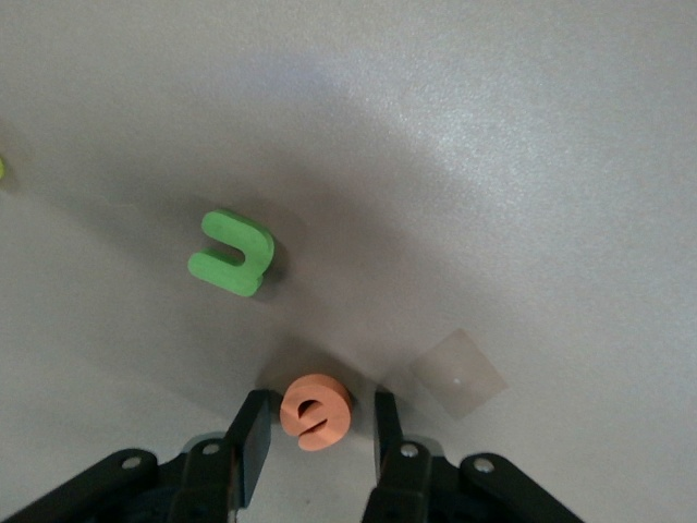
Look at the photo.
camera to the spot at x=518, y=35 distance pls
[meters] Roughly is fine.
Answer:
About 0.13 meters
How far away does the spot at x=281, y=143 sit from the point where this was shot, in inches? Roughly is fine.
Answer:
About 5 inches
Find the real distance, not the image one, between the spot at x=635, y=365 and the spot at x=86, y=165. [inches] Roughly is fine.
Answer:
About 8 inches
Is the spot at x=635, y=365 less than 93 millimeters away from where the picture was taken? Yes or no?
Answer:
No
